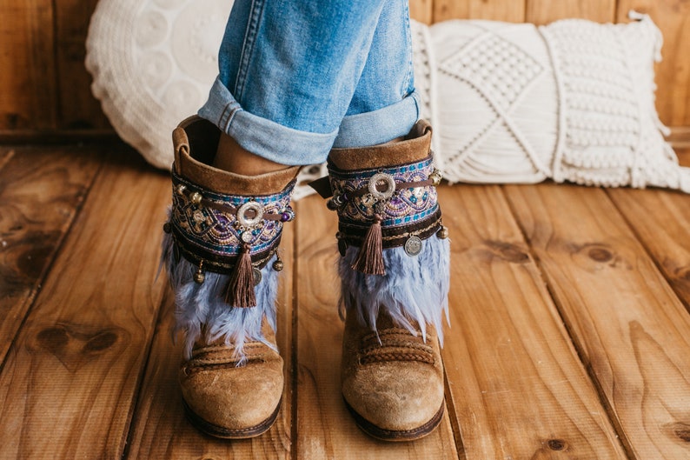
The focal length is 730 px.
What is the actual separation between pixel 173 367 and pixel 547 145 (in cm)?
80

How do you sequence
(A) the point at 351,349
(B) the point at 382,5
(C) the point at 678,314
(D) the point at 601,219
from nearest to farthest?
1. (B) the point at 382,5
2. (A) the point at 351,349
3. (C) the point at 678,314
4. (D) the point at 601,219

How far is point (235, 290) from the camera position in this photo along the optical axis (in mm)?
732

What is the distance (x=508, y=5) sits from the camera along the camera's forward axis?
144 cm

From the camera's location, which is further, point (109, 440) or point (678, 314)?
point (678, 314)

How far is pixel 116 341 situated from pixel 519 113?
2.63ft

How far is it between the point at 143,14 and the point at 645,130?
923 mm

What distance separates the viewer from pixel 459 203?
1280 mm

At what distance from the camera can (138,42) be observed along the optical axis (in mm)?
1292

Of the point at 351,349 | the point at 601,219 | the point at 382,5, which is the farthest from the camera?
the point at 601,219

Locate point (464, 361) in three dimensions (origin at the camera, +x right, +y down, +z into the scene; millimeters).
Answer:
(145, 159, 879)

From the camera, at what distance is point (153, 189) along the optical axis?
1.30 metres

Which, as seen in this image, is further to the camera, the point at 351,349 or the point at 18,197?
the point at 18,197

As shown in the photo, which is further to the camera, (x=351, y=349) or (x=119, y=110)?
(x=119, y=110)

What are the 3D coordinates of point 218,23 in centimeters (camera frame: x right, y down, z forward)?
(-22, -37, 129)

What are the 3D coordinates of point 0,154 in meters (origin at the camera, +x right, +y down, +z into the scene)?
(-0.68, -0.15, 1.43)

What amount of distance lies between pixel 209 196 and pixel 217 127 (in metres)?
0.08

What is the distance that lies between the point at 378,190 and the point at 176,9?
72 cm

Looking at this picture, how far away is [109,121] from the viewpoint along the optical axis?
4.58ft

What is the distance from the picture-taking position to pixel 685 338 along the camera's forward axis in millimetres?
926

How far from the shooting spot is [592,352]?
0.90 meters

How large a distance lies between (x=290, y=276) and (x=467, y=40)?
591 millimetres

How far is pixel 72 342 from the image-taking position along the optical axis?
2.91 feet
